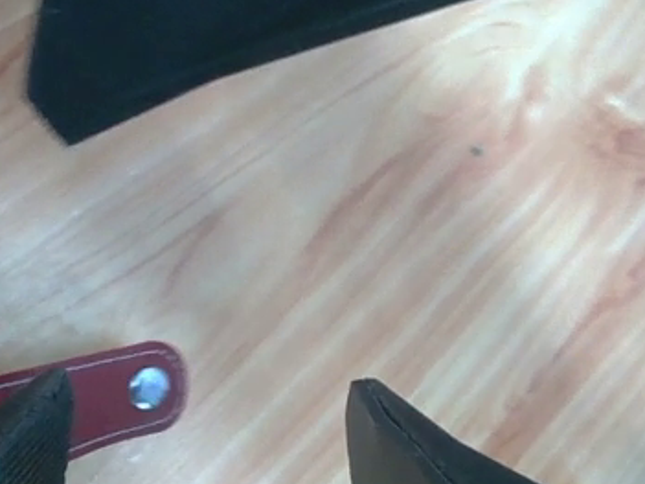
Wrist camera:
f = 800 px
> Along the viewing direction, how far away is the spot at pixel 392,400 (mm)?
Looks like 126 millimetres.
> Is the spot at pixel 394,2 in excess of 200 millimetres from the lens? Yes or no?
no
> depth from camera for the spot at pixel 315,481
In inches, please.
Close to 9.0 inches.
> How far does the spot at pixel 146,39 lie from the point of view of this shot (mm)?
Depth: 114 millimetres.
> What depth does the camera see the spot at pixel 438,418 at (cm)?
25.7 centimetres, roughly.
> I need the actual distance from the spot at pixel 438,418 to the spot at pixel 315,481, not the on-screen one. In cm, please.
Roughly 4.9 centimetres in a straight line.
